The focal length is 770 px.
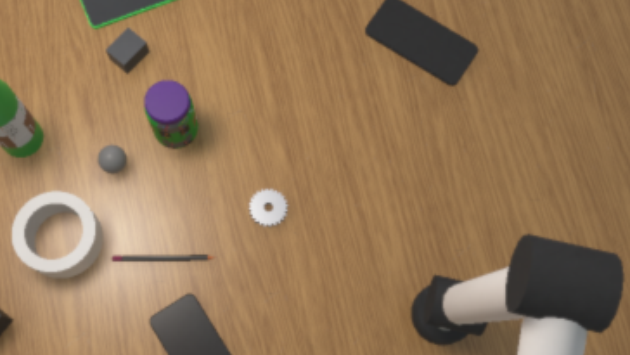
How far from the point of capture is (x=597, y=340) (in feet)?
3.412

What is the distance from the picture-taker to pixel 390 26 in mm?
1153

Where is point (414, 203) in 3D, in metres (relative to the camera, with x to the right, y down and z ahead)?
(0.139, 0.037, 1.082)

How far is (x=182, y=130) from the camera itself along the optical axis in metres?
1.027

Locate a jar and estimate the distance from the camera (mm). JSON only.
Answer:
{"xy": [170, 113], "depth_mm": 991}

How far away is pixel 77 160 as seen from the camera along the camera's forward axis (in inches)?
42.23

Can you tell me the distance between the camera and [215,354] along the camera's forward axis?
39.24 inches

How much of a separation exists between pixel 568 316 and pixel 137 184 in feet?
2.195

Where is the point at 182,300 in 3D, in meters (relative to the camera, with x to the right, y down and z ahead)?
(-0.177, 0.164, 1.015)

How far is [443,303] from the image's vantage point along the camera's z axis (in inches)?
35.76

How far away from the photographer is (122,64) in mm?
1092

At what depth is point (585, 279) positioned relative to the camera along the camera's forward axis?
0.561 metres
